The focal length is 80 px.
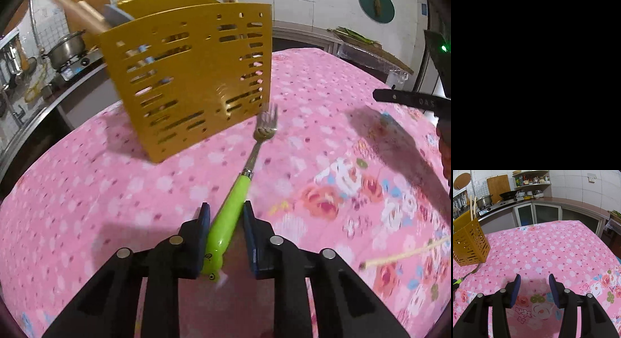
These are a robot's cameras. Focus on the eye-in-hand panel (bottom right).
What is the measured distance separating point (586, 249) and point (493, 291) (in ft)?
0.909

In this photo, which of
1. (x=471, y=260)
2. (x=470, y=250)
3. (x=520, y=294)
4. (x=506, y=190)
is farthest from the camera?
(x=506, y=190)

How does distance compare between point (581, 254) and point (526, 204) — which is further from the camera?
point (526, 204)

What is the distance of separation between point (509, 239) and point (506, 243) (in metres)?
0.025

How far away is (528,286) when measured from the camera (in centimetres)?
15.3

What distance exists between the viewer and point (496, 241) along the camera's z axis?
0.284 m

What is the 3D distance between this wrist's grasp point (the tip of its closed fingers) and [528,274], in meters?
0.047

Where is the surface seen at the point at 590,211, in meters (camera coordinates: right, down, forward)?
(0.501, -0.393, 0.544)

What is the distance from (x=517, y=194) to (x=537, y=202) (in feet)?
1.989

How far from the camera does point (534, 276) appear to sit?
169mm

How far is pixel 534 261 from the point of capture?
198mm

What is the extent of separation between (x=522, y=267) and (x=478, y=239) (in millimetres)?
159

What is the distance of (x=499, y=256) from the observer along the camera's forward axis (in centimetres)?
22.3

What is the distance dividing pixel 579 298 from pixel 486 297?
102 millimetres

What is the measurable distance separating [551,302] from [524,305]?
1.97 inches

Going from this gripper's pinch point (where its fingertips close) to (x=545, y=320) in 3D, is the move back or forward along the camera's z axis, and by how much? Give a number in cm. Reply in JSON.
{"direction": "back", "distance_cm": 2.8}

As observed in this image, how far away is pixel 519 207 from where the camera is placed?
3.312 ft

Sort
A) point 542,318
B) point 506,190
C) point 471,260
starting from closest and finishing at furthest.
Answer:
1. point 542,318
2. point 471,260
3. point 506,190

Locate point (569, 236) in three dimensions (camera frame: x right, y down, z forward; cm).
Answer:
(11.8, -6.1, 26.3)

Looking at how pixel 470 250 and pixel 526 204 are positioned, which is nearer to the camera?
pixel 470 250

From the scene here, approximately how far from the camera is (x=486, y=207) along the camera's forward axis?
2.581 feet

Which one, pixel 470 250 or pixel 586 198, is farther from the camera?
pixel 586 198

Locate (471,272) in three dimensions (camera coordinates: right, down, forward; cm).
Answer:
(-20.5, 5.9, 18.1)

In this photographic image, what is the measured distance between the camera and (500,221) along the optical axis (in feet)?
3.287

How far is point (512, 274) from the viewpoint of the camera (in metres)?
0.176

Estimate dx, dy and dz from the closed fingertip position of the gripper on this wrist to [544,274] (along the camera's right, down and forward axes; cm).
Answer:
(2.1, 0.7, 4.1)

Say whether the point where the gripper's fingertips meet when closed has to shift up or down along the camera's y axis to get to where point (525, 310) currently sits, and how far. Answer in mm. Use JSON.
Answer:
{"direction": "down", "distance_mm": 64}
